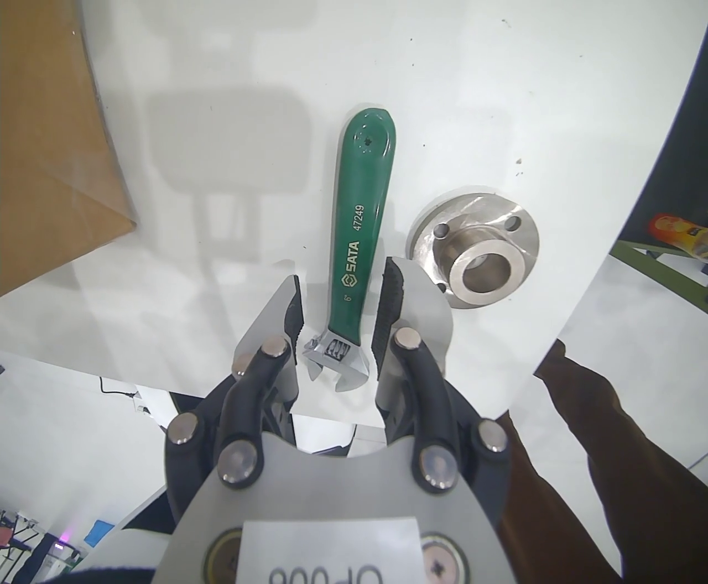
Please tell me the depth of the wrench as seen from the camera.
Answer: 12.2 cm
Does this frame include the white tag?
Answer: Yes
